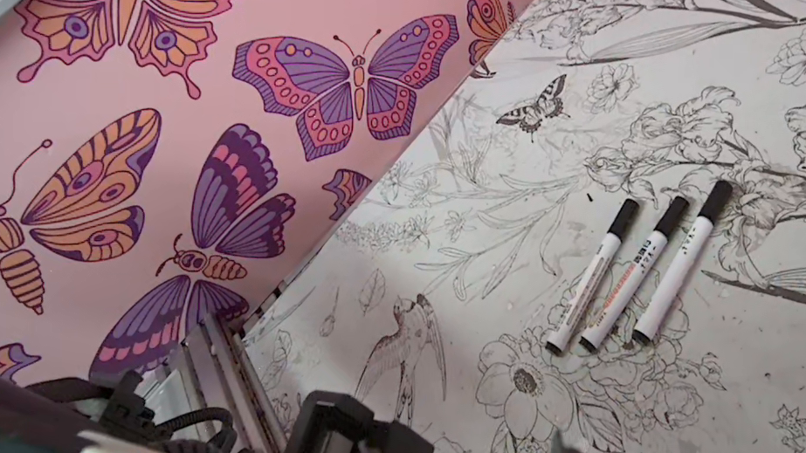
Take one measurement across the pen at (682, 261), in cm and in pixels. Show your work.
Actual size: about 13.7 cm
Opposite edges: (639, 341), (727, 181)
Apparent size = sqrt((727 - 639)^2 + (341 - 181)^2) = 183 px
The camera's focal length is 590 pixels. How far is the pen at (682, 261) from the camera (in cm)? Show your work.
Distance from the camera = focal length * actual size / apparent size = 590 * 13.7 / 183 = 44.2 cm
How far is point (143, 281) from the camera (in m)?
0.673
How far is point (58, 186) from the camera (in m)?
0.598
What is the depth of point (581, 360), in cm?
44.7
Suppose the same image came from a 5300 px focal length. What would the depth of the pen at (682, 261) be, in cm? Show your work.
Distance from the camera = focal length * actual size / apparent size = 5300 * 13.7 / 183 = 396.8 cm
